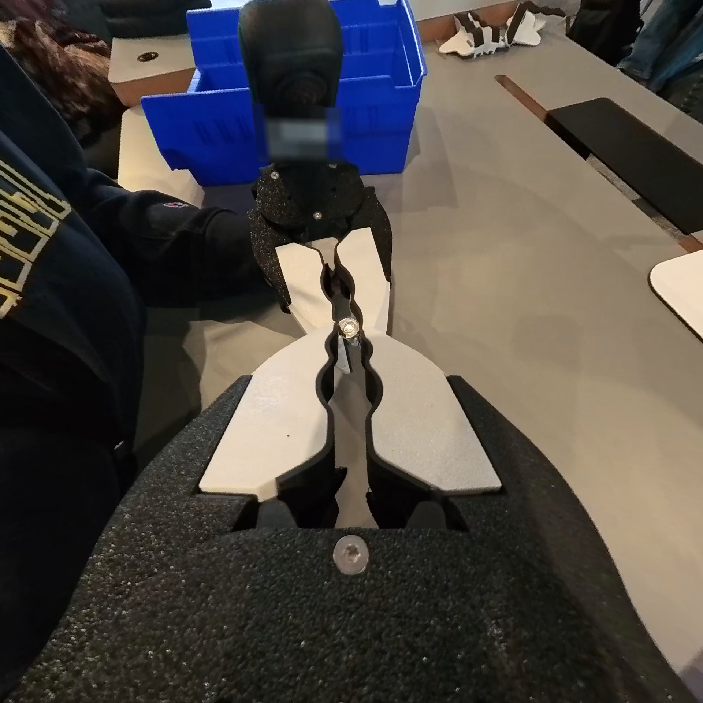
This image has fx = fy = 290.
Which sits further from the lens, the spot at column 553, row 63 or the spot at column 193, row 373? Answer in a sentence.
The spot at column 553, row 63 is further away.
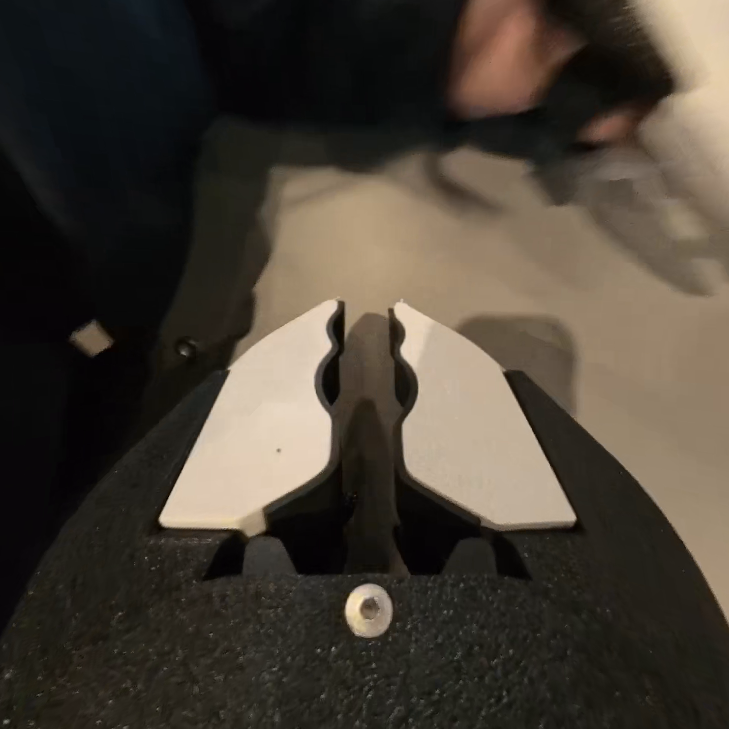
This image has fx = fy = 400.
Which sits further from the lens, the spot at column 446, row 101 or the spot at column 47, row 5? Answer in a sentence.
The spot at column 446, row 101 is further away.
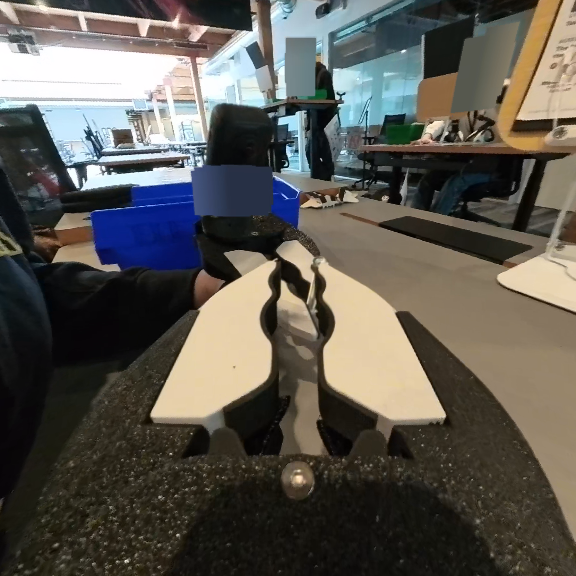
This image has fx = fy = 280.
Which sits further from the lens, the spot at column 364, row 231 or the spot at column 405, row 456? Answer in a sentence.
The spot at column 364, row 231 is further away.
